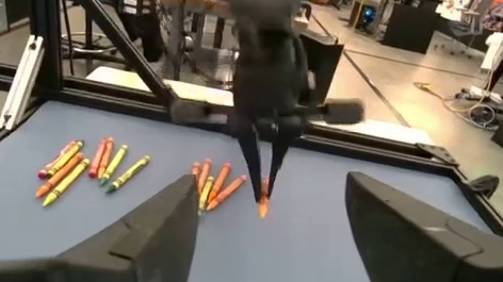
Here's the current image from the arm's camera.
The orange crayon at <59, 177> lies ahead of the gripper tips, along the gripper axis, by 27.6 cm.
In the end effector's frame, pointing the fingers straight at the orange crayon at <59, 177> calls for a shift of 22.9 cm to the left and 14.1 cm down.
